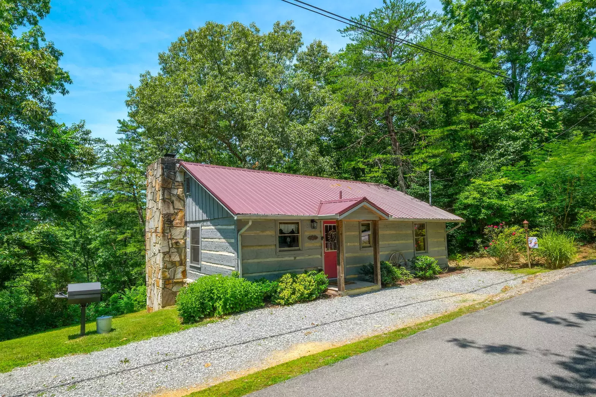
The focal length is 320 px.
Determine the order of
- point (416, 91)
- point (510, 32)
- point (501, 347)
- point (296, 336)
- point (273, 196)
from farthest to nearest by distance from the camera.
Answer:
1. point (510, 32)
2. point (416, 91)
3. point (273, 196)
4. point (296, 336)
5. point (501, 347)

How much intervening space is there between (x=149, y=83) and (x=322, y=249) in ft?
70.4

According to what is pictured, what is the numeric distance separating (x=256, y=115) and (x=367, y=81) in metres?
7.71

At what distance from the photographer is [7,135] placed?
1171cm

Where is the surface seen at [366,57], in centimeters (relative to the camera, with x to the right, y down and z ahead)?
(503, -1032, 2369)

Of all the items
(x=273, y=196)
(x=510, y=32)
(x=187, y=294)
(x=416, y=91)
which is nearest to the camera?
(x=187, y=294)

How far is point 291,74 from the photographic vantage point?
25531mm

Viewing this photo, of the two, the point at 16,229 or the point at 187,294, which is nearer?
the point at 187,294

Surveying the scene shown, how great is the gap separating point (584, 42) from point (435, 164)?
1784 centimetres

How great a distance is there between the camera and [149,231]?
13.9 m

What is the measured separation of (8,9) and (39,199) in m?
9.38

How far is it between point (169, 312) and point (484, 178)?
1938 cm

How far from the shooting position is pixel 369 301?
31.4ft

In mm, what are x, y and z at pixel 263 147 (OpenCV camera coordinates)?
(-2209, -3301, 20797)

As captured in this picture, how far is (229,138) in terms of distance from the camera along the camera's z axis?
2392cm

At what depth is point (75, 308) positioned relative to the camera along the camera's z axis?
17344 millimetres

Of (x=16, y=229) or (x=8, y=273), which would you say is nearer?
(x=16, y=229)

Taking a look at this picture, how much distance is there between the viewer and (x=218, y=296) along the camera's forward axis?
844 centimetres

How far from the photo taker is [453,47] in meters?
22.6

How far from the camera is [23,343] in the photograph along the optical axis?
7688 mm

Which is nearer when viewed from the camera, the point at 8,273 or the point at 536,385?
the point at 536,385

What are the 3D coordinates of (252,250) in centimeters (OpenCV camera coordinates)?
(-138, 158, 980)

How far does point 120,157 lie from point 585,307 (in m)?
25.7
